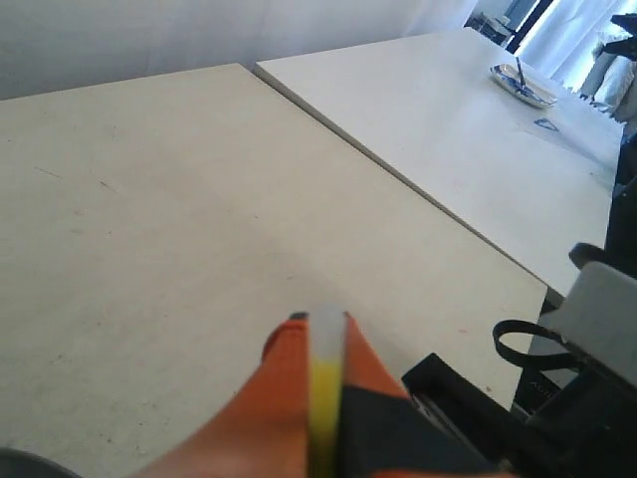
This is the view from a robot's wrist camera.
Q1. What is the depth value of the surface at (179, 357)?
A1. Roughly 43.9 cm.

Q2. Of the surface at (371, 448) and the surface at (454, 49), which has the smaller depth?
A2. That would be the surface at (371, 448).

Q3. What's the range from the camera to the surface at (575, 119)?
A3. Looks like 164.0 cm.

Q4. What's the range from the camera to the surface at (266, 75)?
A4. 93.7 cm.

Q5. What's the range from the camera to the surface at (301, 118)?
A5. Maybe 88.3 cm.

